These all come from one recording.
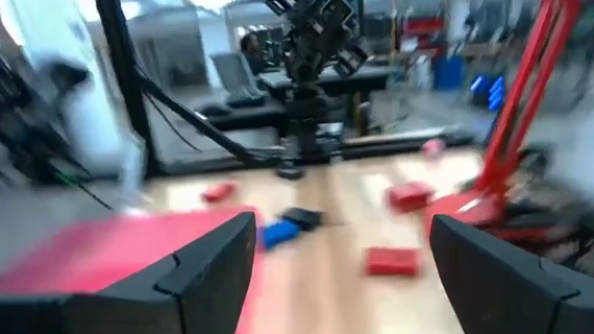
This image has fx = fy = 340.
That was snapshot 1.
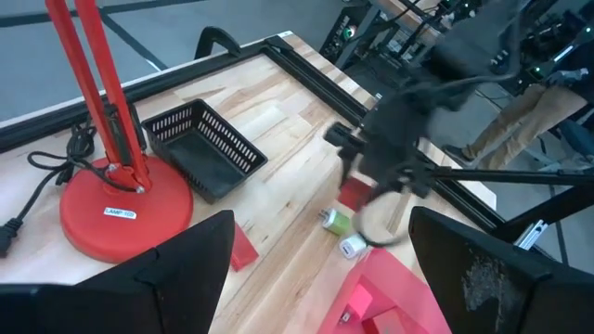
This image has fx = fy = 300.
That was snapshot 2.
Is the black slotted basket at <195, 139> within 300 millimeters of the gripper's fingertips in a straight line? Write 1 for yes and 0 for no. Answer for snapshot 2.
0

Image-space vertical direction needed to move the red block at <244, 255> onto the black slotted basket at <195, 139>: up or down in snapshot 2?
Up.

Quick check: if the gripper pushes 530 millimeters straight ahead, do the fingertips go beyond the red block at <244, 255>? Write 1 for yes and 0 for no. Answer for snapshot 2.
1

